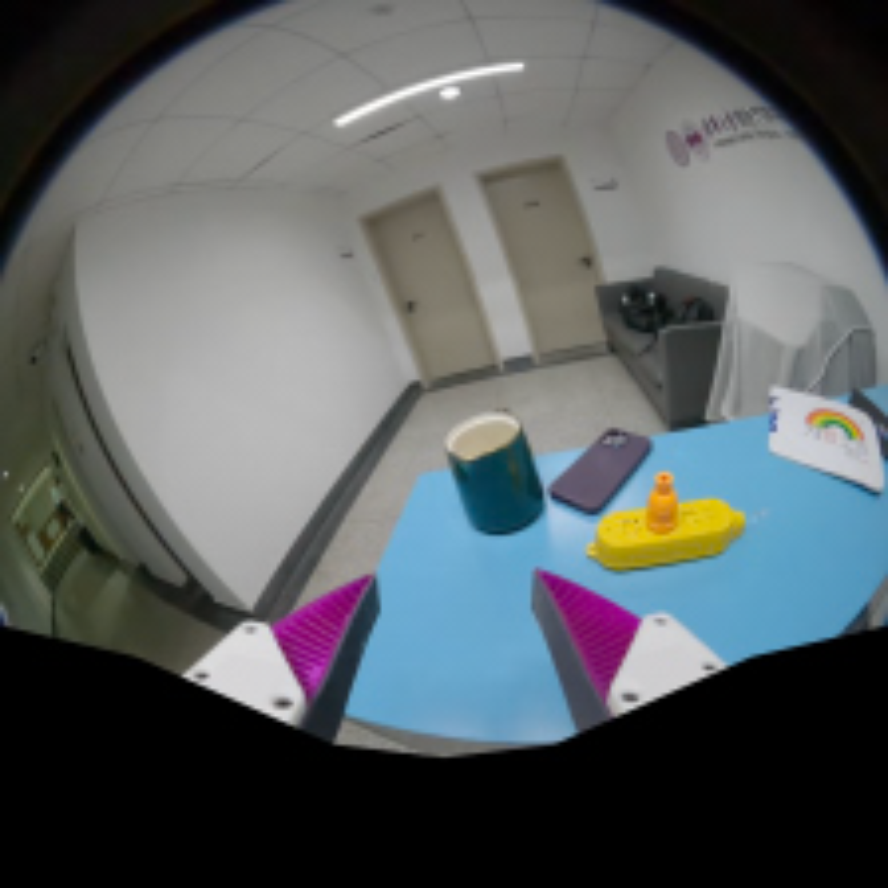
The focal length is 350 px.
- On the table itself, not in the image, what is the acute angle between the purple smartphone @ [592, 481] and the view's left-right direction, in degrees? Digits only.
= 36
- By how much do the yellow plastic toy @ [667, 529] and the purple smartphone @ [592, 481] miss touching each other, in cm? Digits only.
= 5.6
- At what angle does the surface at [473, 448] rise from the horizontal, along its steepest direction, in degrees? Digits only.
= 3
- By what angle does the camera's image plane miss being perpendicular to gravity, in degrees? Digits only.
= 63
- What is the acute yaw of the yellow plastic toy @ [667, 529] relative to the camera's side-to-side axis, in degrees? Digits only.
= 16
